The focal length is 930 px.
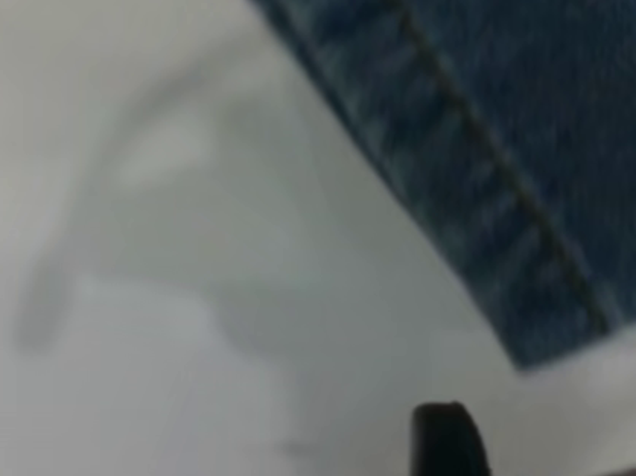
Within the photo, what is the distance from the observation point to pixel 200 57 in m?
0.176

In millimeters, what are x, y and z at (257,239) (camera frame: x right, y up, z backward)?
(-12, 0, -187)

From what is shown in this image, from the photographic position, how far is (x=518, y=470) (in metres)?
0.203

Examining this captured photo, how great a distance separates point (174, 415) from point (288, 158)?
6.3cm

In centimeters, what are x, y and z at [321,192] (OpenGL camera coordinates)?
(0.1, 0.9, -18.5)

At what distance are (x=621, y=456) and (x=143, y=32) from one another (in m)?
0.132

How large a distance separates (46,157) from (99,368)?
47 millimetres

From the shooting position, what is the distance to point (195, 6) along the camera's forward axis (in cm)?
17.3

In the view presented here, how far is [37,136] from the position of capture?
0.181m

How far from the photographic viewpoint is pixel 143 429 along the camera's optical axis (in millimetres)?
203

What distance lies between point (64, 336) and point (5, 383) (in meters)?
0.018

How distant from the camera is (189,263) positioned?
18.9 centimetres

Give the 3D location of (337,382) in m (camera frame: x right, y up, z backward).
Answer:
(0.004, -0.031, -0.198)

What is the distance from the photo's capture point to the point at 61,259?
0.624 ft

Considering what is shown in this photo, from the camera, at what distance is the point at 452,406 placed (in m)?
0.124

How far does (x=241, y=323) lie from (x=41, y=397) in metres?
0.048

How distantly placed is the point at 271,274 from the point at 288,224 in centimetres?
1.1

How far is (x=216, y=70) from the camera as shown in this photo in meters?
0.177
